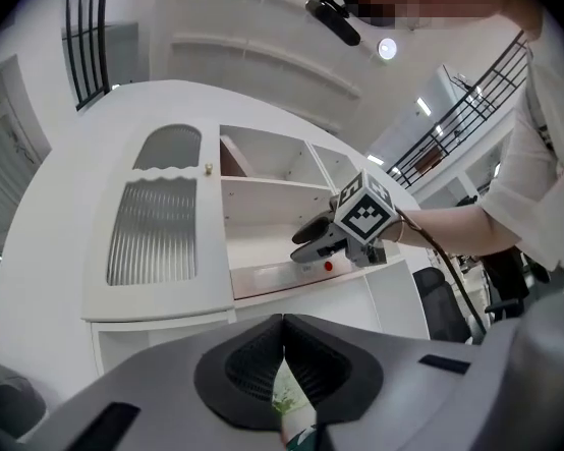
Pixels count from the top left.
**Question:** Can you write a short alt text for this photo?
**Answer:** A tilted wrist-camera view of a person's arm with a marker cube reaching into an open white cabinet.

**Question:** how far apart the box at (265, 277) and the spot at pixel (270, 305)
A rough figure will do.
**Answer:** approximately 10 in

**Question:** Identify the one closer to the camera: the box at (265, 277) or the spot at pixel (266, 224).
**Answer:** the box at (265, 277)

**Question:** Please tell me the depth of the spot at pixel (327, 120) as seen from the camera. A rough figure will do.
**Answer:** approximately 167 in

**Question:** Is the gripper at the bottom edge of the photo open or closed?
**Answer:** Its two black fingers look closed or nearly closed, meeting at the tips.

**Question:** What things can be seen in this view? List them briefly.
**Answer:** White cabinet, ribbed door panel, person's arm, patterned marker cube, black chair, railing, ceiling lights.

